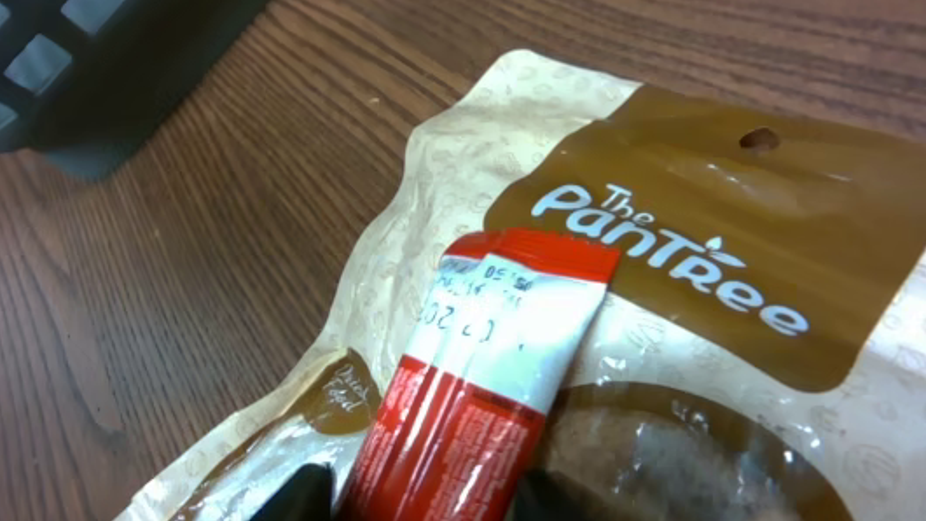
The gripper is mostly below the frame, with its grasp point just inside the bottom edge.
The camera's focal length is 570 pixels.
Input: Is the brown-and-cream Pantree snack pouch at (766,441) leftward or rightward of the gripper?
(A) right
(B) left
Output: A
